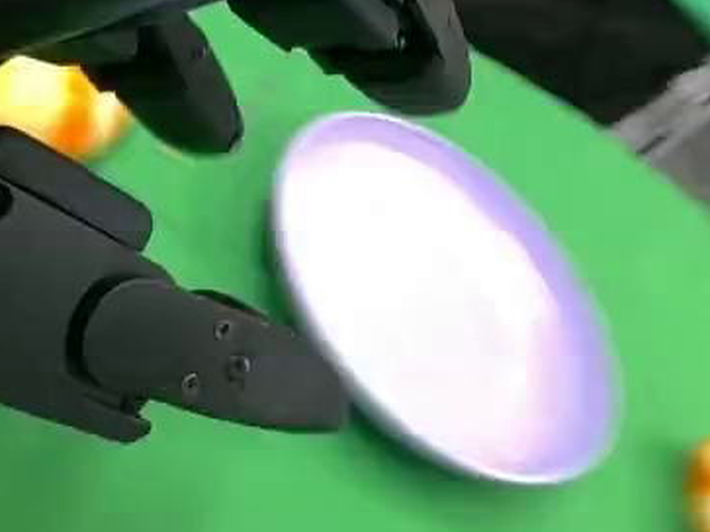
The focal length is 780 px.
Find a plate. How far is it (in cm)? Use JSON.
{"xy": [466, 325], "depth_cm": 37.4}
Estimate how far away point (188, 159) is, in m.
0.343
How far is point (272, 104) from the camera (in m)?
0.404
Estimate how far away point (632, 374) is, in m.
0.431
